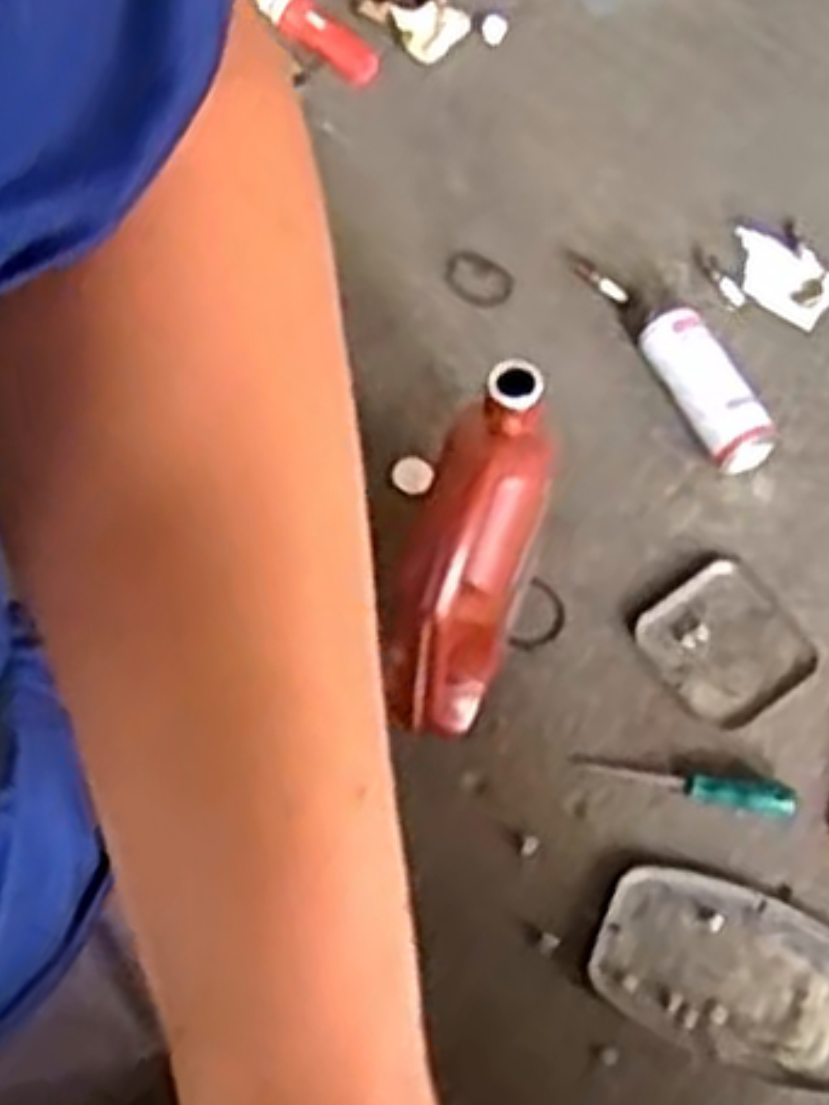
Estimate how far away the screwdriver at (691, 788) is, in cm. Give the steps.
Edges: (580, 766), (797, 798)
Real size parallel to the image plane ≈ 19.6 cm
Apparent size = √((797 - 580)² + (798 - 766)²) = 219 px
Focal length ≈ 1790 px
Depth = focal length × real size / apparent size = 1790 × 19.6 / 219 = 160.2 cm
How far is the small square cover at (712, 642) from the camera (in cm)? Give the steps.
Edges: (677, 580), (774, 706)
Real size parallel to the image plane ≈ 14.7 cm
Apparent size = √((774 - 677)² + (706 - 580)²) = 159 px
Depth = focal length × real size / apparent size = 1790 × 14.7 / 159 = 165.5 cm
